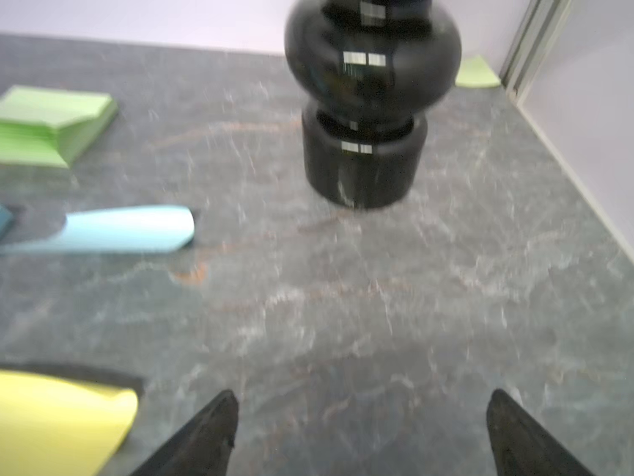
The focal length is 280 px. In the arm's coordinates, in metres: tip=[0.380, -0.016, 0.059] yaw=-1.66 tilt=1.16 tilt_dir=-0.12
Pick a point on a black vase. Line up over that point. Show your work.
Black vase: at (363, 163)
Spot straight below the gripper: (352, 434)
Gap right in the picture ≈ 0.001 m
Gap up in the picture ≈ 0.133 m
Picture right, in the arm's axes = (cos(yaw), sin(yaw)) = (cos(-1.66), sin(-1.66)) = (-0.089, -0.996)
Picture up, in the arm's axes = (-sin(yaw), cos(yaw)) = (0.996, -0.089)
Move = gap right * picture right + gap up * picture up = 0.001 * (-0.089, -0.996) + 0.133 * (0.996, -0.089) = (0.132, -0.013) m
New position = tip + move = (0.380, -0.016) + (0.132, -0.013) = (0.512, -0.029) m
Distance to move = sqrt(0.132^2 + (-0.013)^2) = 0.133 m
Already lined up (within 0.02 m)? 0.133 >= 0.02, so no
